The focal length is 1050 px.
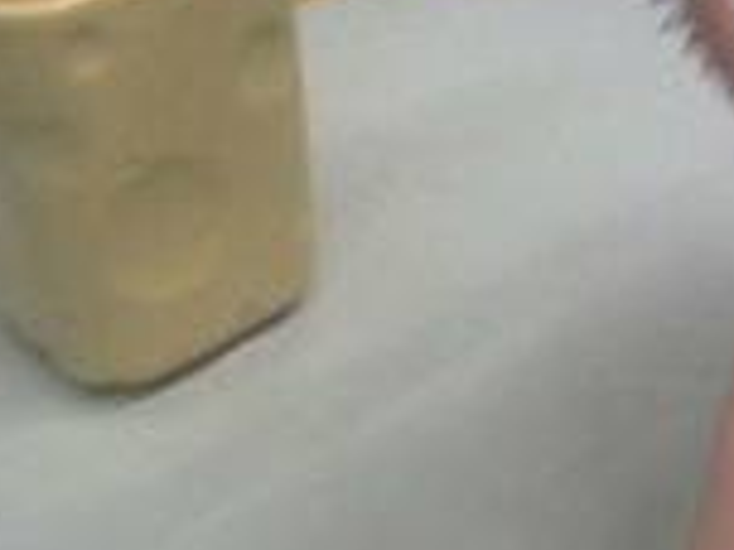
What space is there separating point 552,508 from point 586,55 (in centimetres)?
25.1

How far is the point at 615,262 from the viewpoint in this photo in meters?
0.329

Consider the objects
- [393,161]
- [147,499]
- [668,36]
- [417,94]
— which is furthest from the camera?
[668,36]

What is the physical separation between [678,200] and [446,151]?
8.5cm

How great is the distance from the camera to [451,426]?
273 mm

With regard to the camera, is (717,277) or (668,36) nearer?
(717,277)

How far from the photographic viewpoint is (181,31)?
241 millimetres

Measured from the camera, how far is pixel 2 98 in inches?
9.14

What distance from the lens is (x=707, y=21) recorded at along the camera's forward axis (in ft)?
0.443

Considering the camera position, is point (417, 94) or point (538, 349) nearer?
point (538, 349)

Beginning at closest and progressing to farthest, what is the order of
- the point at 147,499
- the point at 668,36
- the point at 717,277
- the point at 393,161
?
the point at 147,499 → the point at 717,277 → the point at 393,161 → the point at 668,36

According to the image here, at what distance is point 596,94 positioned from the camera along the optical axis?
0.420m

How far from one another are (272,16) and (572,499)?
5.41 inches

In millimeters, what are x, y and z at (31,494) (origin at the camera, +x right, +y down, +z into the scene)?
(-84, 55, 259)

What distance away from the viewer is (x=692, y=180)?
365 millimetres

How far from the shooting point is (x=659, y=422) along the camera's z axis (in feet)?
0.888

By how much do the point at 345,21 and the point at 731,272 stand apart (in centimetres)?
23.4

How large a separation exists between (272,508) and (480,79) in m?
0.238

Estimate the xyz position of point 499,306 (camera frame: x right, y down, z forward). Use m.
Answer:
(0.040, 0.010, 0.314)

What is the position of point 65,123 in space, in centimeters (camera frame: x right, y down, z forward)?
(-6.6, -3.3, 23.4)

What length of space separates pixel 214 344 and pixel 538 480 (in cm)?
9.8

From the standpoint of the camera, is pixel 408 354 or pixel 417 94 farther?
pixel 417 94

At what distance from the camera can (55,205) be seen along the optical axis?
0.805 ft
